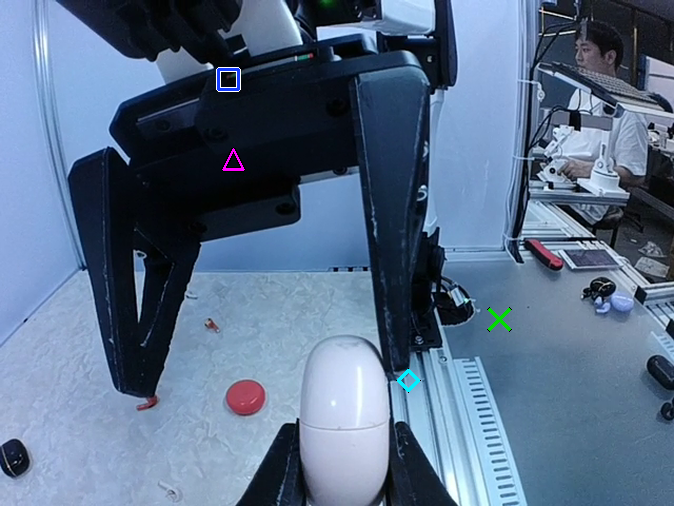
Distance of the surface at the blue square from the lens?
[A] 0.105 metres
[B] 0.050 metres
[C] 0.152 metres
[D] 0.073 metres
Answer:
[A] 0.105 metres
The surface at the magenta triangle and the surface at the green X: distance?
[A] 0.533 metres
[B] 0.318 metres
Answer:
[A] 0.533 metres
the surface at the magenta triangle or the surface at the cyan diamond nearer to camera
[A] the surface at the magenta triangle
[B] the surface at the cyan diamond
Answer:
[A] the surface at the magenta triangle
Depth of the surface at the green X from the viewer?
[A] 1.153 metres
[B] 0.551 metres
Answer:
[B] 0.551 metres
